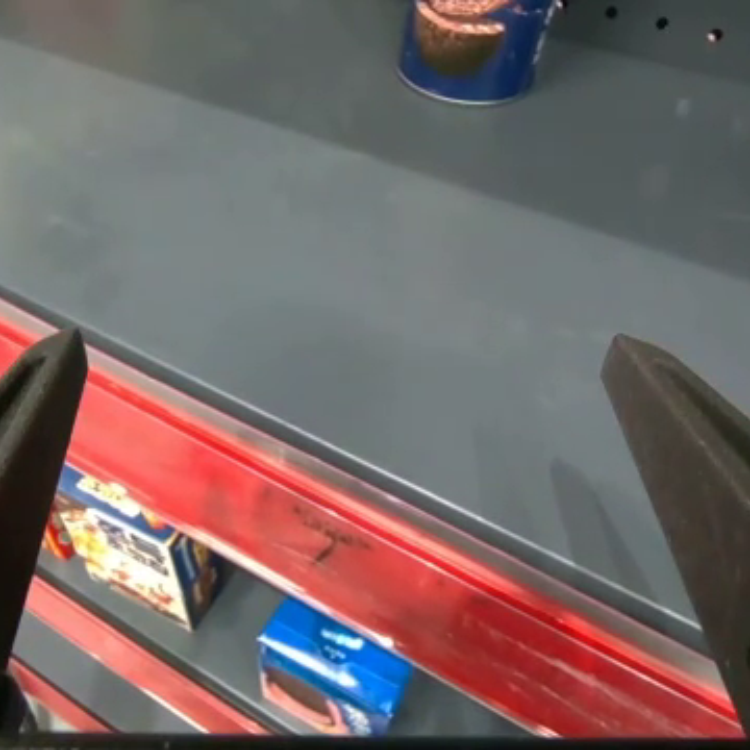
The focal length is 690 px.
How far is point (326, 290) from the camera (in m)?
0.206
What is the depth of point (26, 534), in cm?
9.4
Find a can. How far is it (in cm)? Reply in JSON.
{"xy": [478, 48], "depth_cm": 26.7}
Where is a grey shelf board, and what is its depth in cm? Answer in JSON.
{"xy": [326, 271], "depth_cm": 21.1}
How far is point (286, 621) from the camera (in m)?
0.398
